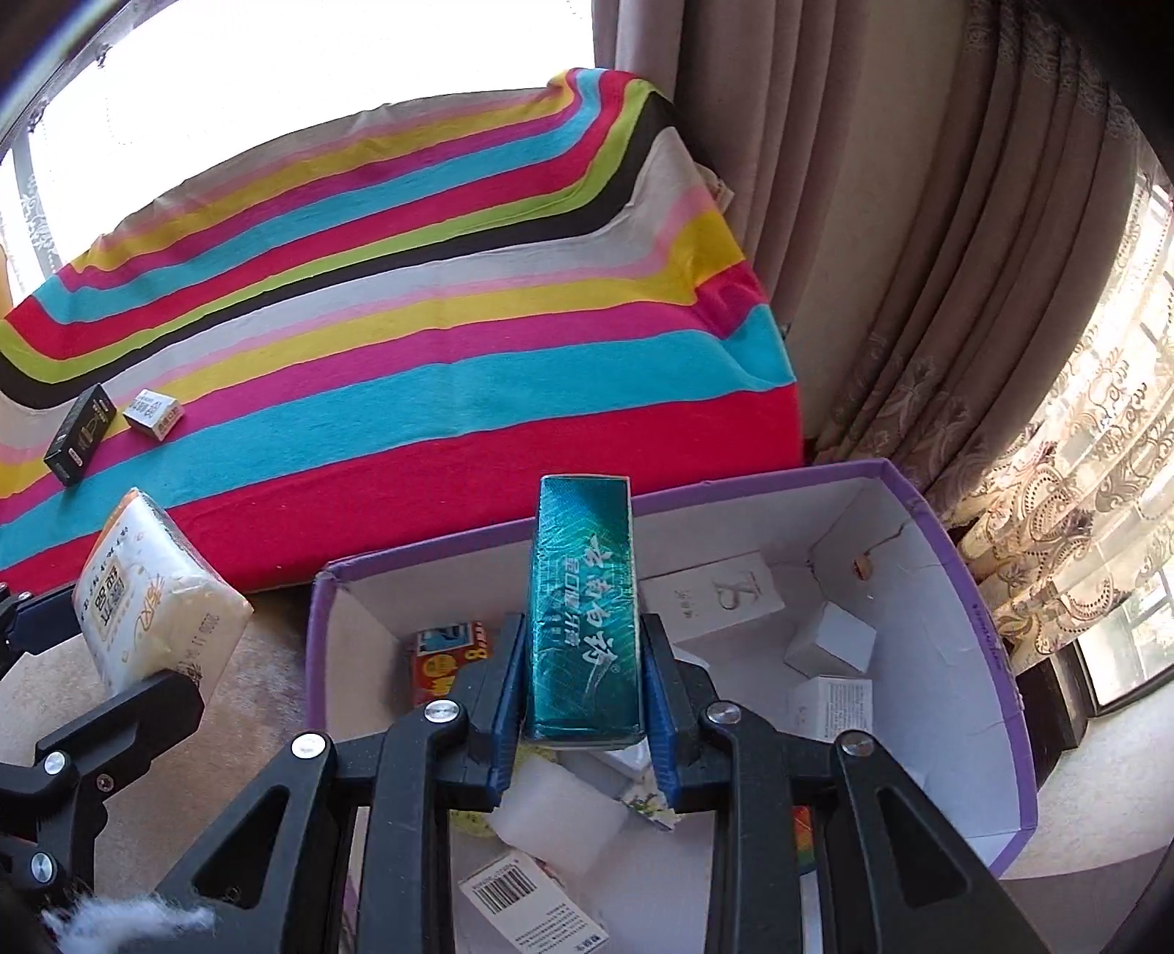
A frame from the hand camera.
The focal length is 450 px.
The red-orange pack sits 22.0 centimetres from the camera.
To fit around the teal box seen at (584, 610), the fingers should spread 2.5 centimetres.
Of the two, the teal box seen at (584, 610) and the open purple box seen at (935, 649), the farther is the open purple box.
